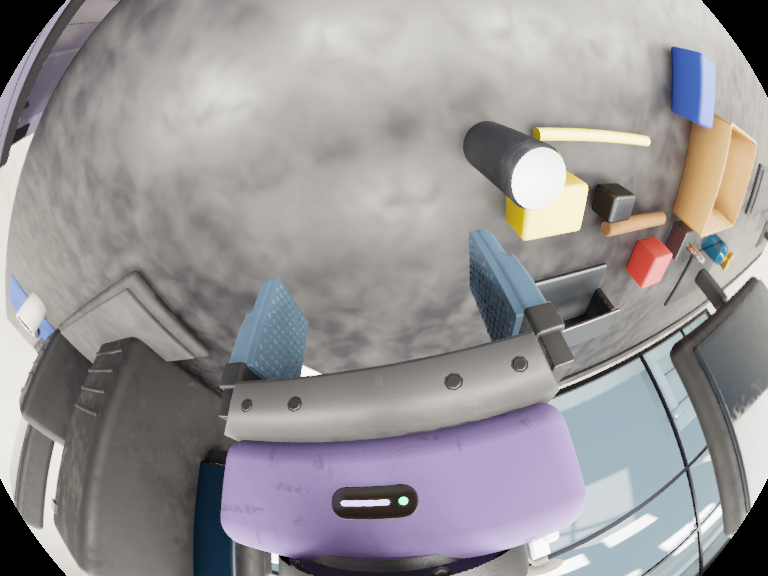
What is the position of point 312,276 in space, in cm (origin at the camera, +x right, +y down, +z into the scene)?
(-7.4, -1.2, 26.0)

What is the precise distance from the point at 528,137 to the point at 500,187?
0.122 ft

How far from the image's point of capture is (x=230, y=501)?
43 mm

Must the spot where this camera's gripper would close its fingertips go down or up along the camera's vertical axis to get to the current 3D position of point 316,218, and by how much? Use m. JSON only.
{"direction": "up", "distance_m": 0.058}

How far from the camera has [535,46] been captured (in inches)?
4.41

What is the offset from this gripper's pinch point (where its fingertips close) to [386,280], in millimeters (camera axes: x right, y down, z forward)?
(5, -5, 140)

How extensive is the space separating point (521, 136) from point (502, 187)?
3.5 cm

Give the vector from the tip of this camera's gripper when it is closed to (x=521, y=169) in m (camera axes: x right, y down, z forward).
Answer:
(0.078, -0.062, -0.014)

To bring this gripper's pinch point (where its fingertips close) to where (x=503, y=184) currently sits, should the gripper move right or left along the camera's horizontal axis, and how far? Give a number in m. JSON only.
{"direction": "right", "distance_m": 0.072}

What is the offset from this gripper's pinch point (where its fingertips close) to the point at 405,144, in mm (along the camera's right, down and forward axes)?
(19, -107, 45)

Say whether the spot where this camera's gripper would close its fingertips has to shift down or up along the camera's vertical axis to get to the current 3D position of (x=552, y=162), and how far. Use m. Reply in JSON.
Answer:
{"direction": "up", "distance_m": 0.068}

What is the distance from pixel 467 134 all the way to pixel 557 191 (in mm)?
84

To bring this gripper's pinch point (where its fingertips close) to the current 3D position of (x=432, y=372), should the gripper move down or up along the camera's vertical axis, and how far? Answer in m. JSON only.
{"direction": "down", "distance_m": 0.025}

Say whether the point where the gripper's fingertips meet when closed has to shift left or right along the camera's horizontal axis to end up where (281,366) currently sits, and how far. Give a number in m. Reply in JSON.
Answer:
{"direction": "left", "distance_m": 0.043}

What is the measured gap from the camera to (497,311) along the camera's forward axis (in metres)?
0.095

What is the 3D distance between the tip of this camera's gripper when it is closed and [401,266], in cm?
13.1

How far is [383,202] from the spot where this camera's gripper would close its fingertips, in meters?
0.105

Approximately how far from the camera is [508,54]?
4.78 inches

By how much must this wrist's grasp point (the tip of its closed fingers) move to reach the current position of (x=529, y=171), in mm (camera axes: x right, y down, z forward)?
(84, -62, -14)

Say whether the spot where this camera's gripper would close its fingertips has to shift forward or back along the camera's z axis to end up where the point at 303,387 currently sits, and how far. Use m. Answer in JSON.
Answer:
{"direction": "back", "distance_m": 0.064}
